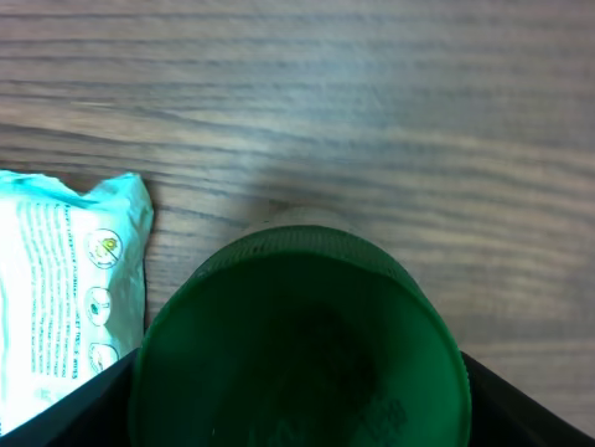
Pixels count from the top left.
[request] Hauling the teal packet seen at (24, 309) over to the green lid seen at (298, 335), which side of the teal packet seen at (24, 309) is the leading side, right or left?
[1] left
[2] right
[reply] 2
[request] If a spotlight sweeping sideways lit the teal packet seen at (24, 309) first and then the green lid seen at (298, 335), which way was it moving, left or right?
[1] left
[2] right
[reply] 2
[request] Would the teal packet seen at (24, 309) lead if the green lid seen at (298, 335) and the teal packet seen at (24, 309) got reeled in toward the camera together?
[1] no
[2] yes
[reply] 1
